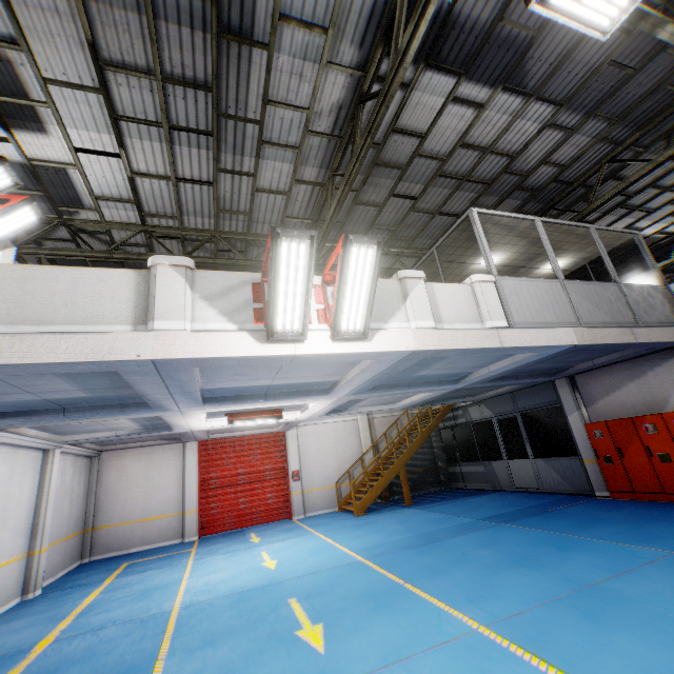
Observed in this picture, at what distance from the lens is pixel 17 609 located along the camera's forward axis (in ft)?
25.8

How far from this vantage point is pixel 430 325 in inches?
237

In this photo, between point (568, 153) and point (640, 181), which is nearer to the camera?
point (568, 153)

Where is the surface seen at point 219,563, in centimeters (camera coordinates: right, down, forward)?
(-322, 622, 924)

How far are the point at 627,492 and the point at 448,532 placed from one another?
5464 mm

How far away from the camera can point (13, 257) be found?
7.89 meters

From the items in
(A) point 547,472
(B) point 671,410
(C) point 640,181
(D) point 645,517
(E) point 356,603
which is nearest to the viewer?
(E) point 356,603

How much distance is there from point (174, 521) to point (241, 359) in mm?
12253

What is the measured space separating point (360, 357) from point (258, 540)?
30.6 ft

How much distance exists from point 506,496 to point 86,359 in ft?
46.6

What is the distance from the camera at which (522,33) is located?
629 cm

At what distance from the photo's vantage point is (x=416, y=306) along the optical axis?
6066mm

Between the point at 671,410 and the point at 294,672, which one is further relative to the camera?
the point at 671,410

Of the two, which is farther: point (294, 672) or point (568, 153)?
point (568, 153)

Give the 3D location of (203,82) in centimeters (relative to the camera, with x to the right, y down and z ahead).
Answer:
(-250, -478, 633)

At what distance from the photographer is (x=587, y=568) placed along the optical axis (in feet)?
18.3

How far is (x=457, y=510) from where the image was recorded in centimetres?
1170

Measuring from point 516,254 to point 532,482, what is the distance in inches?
355

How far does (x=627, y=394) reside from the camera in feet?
33.4

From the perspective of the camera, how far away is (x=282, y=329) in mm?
4938

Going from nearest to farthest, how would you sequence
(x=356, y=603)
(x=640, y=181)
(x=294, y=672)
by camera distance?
1. (x=294, y=672)
2. (x=356, y=603)
3. (x=640, y=181)

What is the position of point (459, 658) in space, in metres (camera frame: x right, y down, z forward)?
(1.36, 3.57, 3.74)

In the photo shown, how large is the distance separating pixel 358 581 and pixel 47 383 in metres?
6.43
